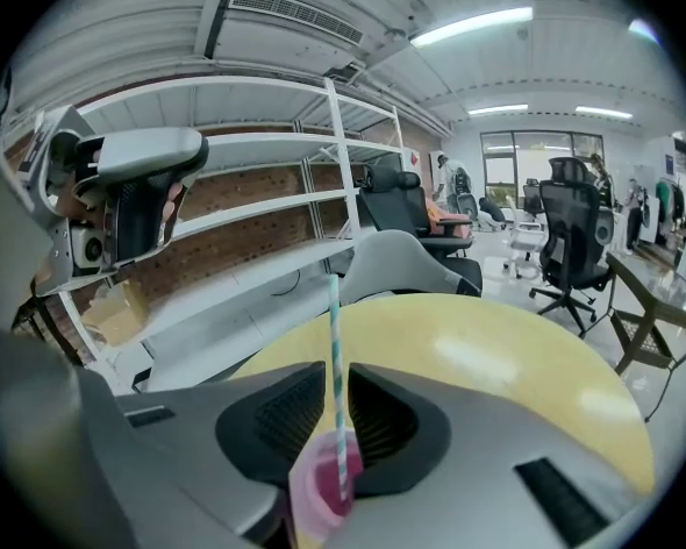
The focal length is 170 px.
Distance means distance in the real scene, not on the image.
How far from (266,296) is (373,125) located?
2.227 m

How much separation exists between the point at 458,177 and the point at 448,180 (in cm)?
16.8

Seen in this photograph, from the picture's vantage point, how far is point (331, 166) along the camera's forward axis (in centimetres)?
176.4

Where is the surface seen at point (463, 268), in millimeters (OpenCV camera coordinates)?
(727, -37, 940)

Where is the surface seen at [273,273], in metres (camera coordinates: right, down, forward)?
(-0.423, -0.003, 1.031)

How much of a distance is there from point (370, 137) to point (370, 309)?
2633 millimetres

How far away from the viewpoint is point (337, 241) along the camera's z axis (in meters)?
1.427

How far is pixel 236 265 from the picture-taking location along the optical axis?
139.5 cm

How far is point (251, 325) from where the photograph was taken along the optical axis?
1.227 meters

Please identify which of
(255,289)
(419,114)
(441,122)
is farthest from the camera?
(441,122)

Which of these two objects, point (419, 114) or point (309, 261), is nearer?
point (309, 261)

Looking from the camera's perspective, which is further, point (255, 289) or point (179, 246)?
point (255, 289)

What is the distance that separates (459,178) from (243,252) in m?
2.999

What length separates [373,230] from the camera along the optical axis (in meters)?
1.575

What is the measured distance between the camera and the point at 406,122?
8.489 ft

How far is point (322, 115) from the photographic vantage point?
132.1 cm

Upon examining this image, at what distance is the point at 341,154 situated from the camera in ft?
3.721

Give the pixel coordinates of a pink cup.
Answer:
[315,489]

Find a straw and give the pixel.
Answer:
[333,325]
